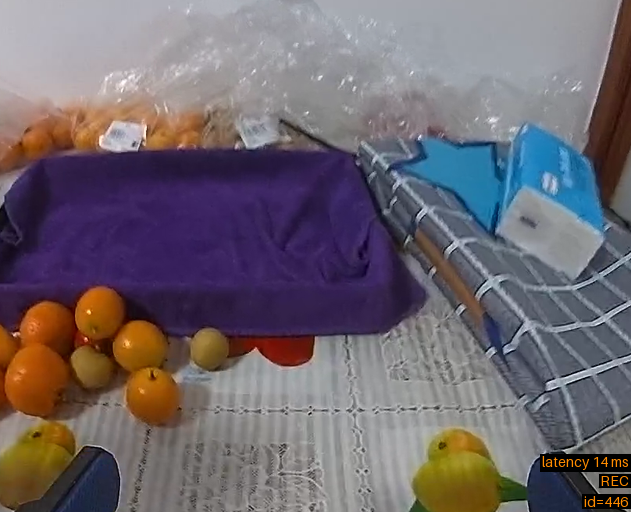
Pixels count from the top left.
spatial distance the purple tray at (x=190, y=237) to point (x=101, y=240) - 8.0 cm
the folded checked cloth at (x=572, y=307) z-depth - 34.5 cm
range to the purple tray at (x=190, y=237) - 39.8 cm
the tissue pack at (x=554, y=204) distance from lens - 35.5 cm
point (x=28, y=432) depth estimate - 24.1 cm
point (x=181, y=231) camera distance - 40.4 cm
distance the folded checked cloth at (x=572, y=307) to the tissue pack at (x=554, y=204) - 8.4 cm
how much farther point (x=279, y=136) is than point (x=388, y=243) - 15.2 cm
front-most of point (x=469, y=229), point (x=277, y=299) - Point (x=277, y=299)
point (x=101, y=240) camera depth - 38.9 cm
